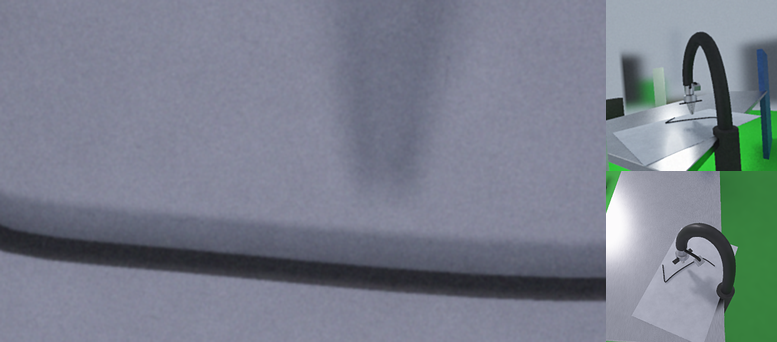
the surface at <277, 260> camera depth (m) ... 0.168
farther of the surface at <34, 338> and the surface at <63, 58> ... surface at <34, 338>
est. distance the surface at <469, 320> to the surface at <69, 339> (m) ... 0.106
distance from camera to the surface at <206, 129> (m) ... 0.161
